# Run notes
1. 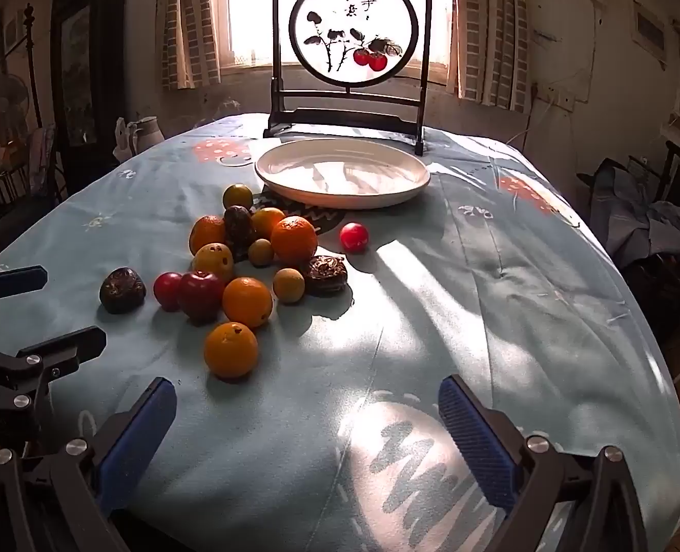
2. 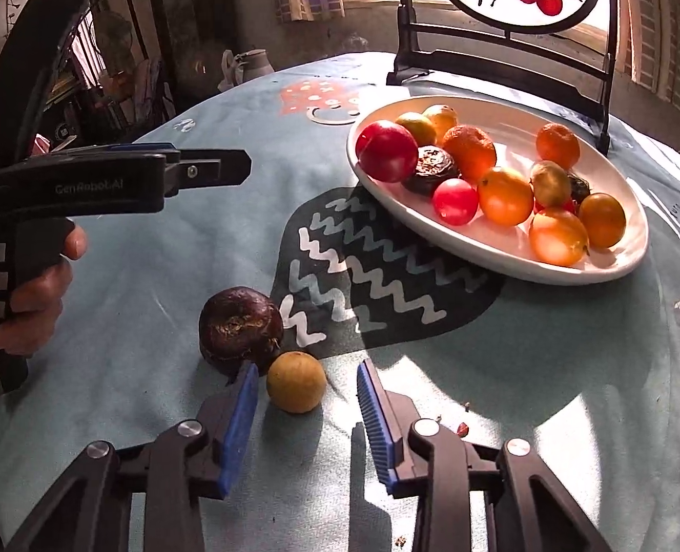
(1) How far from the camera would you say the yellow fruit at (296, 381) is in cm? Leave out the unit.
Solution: 11.7
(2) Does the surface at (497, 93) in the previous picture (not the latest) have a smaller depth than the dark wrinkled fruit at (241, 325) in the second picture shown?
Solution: No.
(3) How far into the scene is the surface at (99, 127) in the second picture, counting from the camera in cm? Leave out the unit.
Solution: 244.5
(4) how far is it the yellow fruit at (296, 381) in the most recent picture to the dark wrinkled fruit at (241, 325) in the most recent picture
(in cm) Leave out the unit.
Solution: 3.9
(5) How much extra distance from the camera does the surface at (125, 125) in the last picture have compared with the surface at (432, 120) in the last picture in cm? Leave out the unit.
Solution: 197.0
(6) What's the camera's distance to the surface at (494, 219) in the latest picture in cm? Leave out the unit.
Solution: 17.8
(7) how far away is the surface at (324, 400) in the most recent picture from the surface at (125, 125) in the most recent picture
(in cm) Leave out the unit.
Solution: 324.4
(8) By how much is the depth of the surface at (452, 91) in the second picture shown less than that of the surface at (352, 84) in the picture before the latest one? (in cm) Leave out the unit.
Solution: 23.3
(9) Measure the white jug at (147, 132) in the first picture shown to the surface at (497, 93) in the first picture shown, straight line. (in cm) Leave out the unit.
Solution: 133.0
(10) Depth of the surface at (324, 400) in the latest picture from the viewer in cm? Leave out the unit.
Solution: 13.2
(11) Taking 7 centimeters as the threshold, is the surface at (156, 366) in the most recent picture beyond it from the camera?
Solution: Yes.
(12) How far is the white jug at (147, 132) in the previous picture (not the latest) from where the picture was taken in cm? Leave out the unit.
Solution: 97.6
